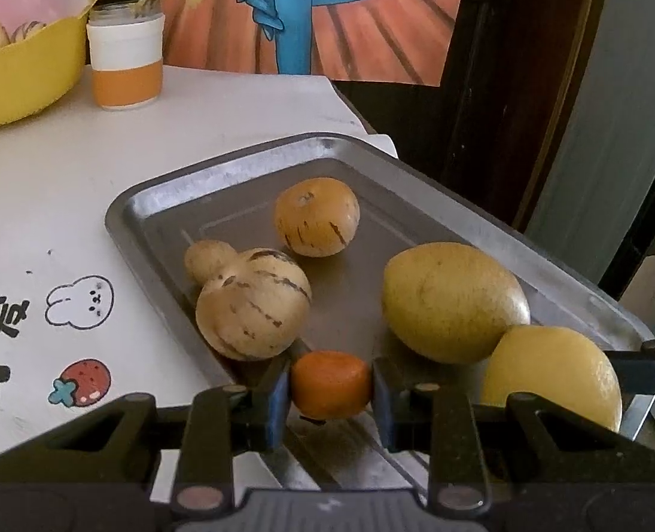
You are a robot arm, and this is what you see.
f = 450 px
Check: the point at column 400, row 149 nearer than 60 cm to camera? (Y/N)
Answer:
N
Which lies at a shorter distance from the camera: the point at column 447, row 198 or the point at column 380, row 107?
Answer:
The point at column 447, row 198
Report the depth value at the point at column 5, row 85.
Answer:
31.3 cm
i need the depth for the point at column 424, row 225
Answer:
28.9 cm
